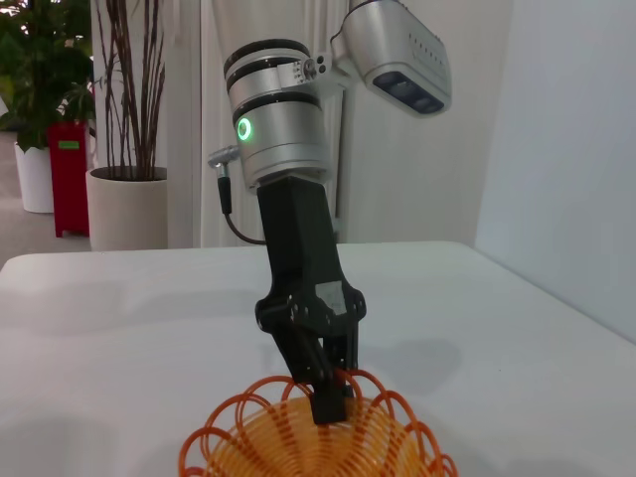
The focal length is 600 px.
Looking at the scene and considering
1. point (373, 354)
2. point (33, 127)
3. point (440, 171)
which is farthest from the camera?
point (33, 127)

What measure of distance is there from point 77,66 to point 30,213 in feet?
2.745

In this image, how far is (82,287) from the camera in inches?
24.27

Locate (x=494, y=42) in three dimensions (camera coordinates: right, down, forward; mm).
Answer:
(303, -352, 1081)

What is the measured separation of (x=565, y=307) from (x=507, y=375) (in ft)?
0.614

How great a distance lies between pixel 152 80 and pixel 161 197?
38.7 cm

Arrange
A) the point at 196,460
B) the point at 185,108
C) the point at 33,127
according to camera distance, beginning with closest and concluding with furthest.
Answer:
1. the point at 196,460
2. the point at 185,108
3. the point at 33,127

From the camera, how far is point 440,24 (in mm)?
1277

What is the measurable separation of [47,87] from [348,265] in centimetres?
249.0

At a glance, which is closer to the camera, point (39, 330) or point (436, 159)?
point (39, 330)

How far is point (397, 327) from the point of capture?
1.848ft

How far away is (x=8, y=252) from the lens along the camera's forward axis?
2.560 metres

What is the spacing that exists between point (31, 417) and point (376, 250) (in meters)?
0.482

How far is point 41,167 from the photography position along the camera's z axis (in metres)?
2.937

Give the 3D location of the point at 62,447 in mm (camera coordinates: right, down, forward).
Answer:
(-160, 127, 370)

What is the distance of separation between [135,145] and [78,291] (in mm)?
1632

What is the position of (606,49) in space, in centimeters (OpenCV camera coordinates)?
(27.6, -18.6, 59.4)

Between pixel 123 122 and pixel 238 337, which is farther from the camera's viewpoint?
pixel 123 122

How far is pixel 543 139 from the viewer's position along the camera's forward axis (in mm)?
687

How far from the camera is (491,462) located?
378 mm

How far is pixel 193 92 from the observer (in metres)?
1.770

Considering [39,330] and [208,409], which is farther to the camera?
[39,330]

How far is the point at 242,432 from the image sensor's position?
13.27 inches
